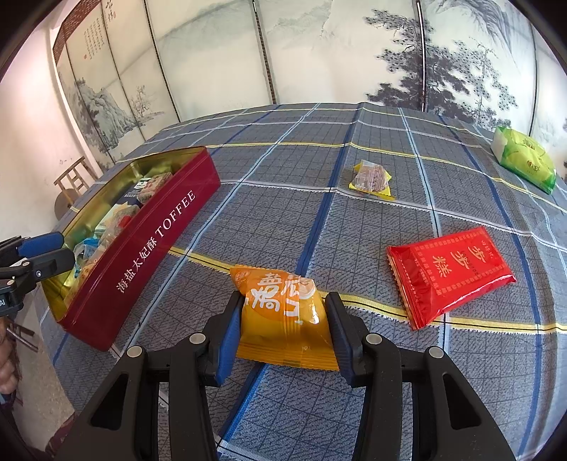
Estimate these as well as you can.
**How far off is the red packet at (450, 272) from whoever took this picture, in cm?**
Somewhere near 11.2 centimetres.

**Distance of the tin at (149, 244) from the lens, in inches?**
I'd estimate 6.4 inches.

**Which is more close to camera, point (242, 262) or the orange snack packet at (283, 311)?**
The orange snack packet at (283, 311).

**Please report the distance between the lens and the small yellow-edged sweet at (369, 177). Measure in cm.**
That's 18.0 centimetres.

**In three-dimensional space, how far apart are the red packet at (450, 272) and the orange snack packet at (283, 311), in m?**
Approximately 0.112 metres.

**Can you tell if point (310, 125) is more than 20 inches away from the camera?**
Nope.

